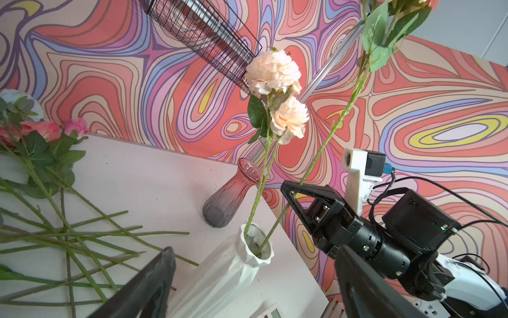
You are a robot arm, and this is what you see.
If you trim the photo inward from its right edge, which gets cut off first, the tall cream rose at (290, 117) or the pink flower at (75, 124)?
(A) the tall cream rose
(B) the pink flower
A
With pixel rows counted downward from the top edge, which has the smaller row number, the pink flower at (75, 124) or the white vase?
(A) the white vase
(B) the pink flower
B
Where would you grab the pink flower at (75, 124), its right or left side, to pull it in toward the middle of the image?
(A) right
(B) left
A
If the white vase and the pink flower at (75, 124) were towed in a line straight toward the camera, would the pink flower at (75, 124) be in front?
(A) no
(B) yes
A
